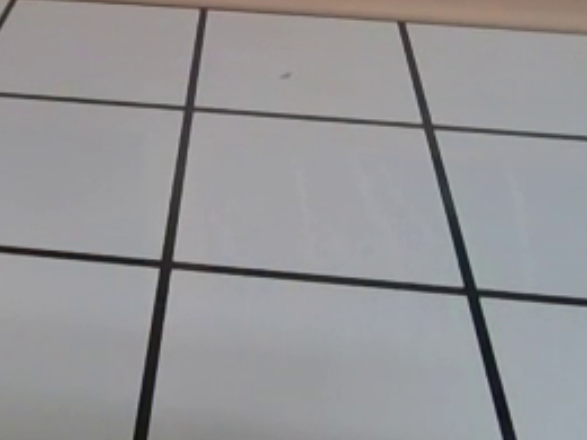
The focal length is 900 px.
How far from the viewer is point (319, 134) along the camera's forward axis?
37.3cm

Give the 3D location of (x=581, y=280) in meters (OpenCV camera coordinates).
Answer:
(0.094, 0.019, 0.318)

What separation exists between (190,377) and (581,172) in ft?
0.617

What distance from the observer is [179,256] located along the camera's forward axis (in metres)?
0.303

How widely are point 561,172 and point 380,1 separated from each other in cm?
17.4

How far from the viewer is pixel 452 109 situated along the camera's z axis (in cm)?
39.8

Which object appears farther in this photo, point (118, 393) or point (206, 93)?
point (206, 93)

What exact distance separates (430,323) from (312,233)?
2.10 inches

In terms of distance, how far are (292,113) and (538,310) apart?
0.134 meters

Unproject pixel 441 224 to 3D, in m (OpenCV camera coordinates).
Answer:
(0.051, 0.001, 0.333)

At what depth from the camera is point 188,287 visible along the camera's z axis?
0.291 metres

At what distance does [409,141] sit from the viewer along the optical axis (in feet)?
1.229

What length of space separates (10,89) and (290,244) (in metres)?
0.151

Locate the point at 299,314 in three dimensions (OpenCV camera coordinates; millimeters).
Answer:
(1, 29, 288)

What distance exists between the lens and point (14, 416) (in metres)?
0.242

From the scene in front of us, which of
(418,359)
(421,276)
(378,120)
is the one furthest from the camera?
(378,120)

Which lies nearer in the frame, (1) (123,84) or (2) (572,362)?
(2) (572,362)

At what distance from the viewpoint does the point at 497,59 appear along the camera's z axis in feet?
1.437

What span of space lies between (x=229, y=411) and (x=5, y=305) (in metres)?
0.079

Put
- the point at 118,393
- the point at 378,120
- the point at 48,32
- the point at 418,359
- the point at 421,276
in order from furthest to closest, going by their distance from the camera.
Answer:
1. the point at 48,32
2. the point at 378,120
3. the point at 421,276
4. the point at 418,359
5. the point at 118,393

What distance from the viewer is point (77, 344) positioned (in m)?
0.266

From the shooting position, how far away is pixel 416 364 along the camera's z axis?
0.912 feet

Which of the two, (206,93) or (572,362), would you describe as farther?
(206,93)
